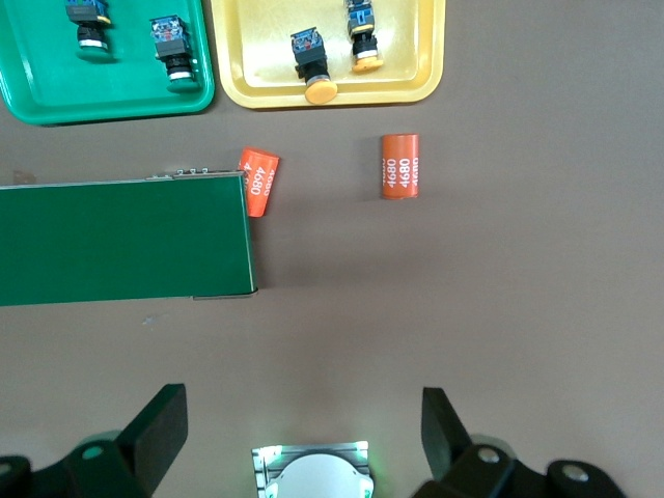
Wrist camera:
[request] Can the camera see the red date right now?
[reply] nope
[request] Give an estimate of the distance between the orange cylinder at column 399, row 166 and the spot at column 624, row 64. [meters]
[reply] 0.311 m
